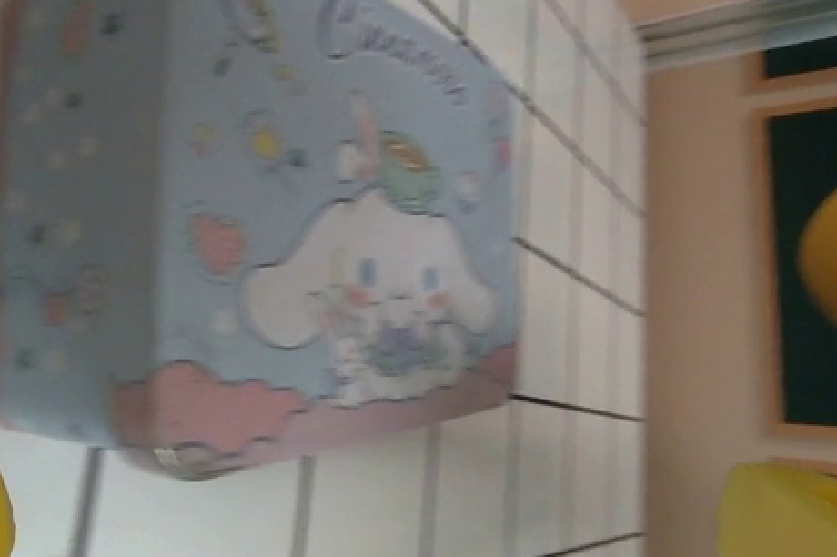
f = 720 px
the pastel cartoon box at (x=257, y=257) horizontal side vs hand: left
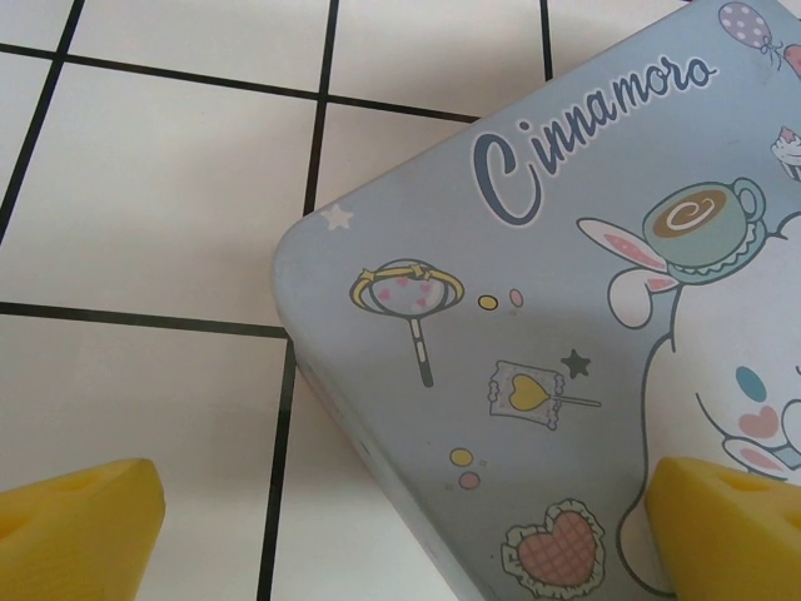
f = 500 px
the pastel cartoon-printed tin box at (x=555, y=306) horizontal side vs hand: right
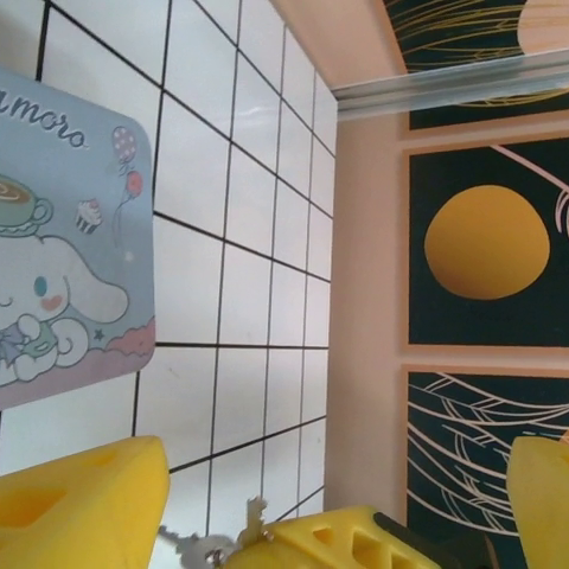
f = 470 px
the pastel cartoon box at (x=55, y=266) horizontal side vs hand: left
